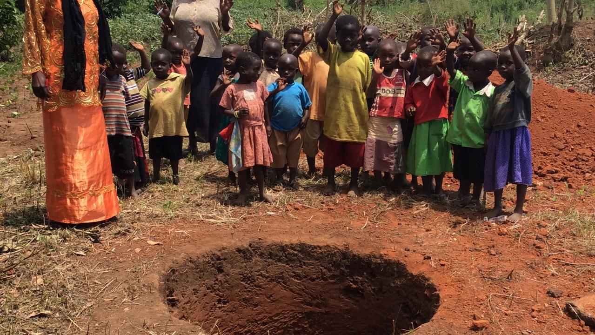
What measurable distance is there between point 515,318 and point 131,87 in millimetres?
3670

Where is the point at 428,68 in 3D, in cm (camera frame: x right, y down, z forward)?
(118, -90, 504)

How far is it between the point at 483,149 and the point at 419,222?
2.84 feet

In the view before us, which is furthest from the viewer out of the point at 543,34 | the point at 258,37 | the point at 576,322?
the point at 543,34

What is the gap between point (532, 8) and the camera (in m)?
15.5

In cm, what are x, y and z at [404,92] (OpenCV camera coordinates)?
(100, -70, 524)

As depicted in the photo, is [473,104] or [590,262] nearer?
[590,262]

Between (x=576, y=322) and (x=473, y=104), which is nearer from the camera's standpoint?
(x=576, y=322)

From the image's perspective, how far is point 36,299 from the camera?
348 centimetres

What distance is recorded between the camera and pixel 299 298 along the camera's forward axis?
4867 millimetres

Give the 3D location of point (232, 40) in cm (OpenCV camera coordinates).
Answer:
(-140, -275, 1202)

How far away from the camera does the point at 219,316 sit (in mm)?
4613

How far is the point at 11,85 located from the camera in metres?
9.45

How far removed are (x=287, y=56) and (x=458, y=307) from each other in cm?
277

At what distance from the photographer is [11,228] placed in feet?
14.5

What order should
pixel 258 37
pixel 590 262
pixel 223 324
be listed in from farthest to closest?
pixel 258 37 > pixel 223 324 > pixel 590 262

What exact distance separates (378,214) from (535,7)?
1297 cm

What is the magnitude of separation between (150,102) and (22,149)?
2487 millimetres

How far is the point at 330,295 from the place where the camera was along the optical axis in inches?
190

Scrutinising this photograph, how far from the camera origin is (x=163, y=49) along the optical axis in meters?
5.57

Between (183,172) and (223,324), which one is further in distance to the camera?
(183,172)

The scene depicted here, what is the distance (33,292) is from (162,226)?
1302 millimetres

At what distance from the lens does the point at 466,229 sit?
4.64 metres
